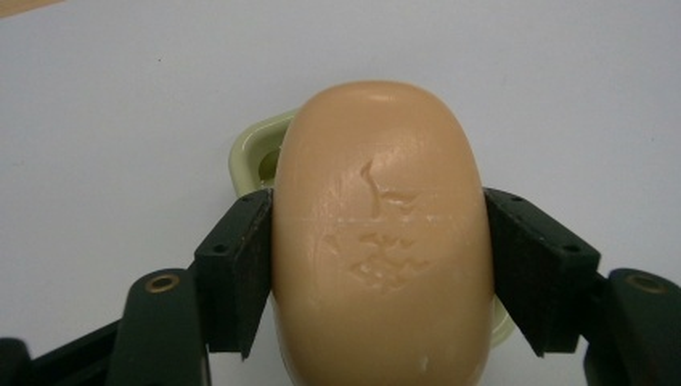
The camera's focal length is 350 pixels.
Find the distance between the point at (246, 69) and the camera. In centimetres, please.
about 21.3 centimetres
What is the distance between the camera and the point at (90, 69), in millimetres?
about 219 millimetres
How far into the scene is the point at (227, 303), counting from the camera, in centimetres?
about 6.7 centimetres
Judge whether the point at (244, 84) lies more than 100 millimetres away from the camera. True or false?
true
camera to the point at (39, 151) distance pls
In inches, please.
about 7.7 inches
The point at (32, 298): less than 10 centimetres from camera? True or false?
false
